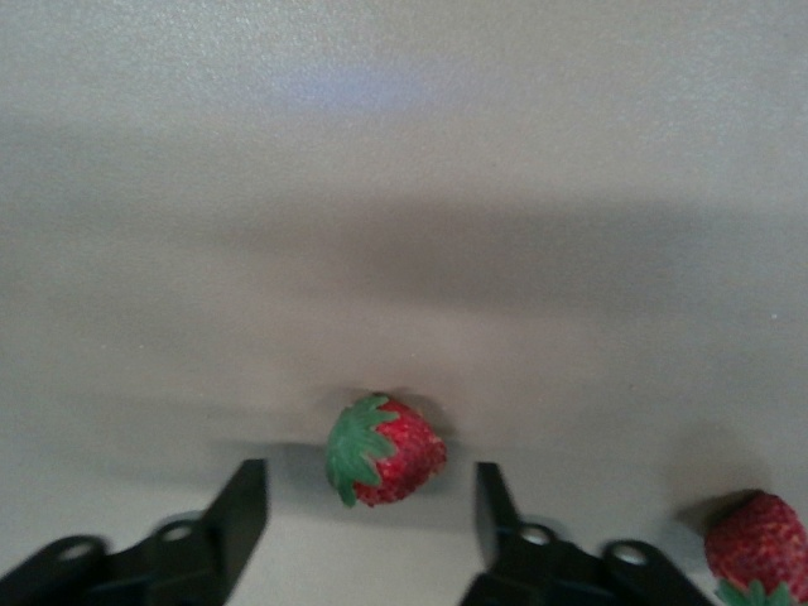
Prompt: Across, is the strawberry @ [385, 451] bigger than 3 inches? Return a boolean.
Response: False

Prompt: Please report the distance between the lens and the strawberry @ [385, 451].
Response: I'd estimate 5.3 inches.

